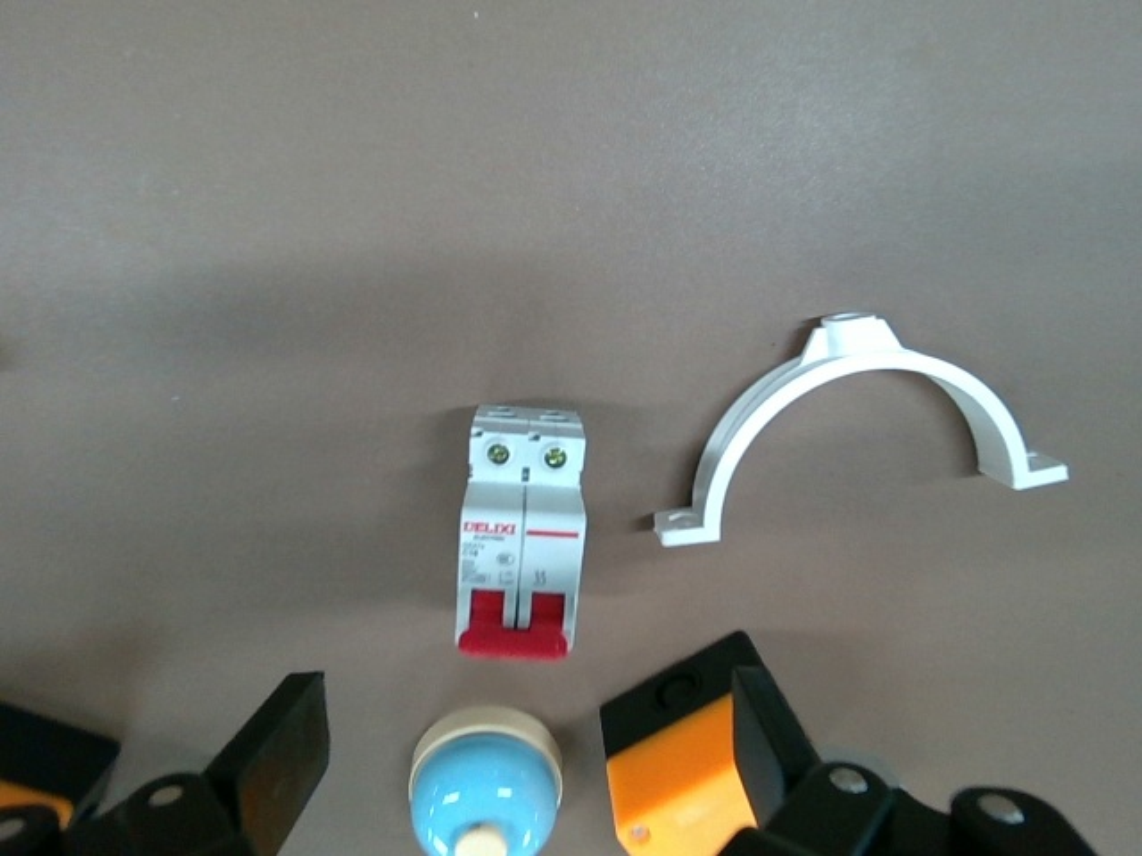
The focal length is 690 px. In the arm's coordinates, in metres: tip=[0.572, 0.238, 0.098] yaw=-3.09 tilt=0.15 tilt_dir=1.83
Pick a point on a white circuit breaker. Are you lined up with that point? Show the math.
White circuit breaker: pixel (525, 516)
Where the gripper would land: (532, 604)
Gap right in the picture ≈ -0.002 m
Gap up in the picture ≈ 0.026 m
Picture right, in the arm's axes = (cos(yaw), sin(yaw)) = (cos(-3.09), sin(-3.09)) = (-0.999, -0.052)
Picture up, in the arm's axes = (-sin(yaw), cos(yaw)) = (0.052, -0.999)
Move = gap right × picture right + gap up × picture up = -0.002 × (-0.999, -0.052) + 0.026 × (0.052, -0.999) = (0.003, -0.026) m
Goal = tip + move = (0.572, 0.238) + (0.003, -0.026) = (0.575, 0.212) m
Length of the move = √(0.003² + (-0.026)²) = 0.026 m
Lined up (within 0.02 m)? 0.026 ≥ 0.02, so no
